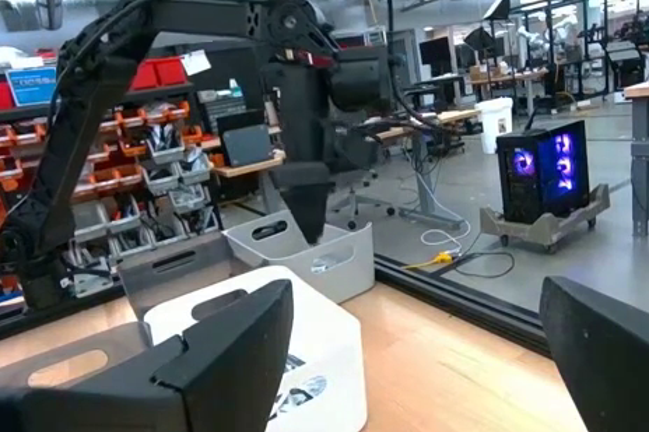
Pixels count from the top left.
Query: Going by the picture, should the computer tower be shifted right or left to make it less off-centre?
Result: Left.
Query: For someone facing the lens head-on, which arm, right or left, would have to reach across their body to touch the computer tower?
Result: Right.
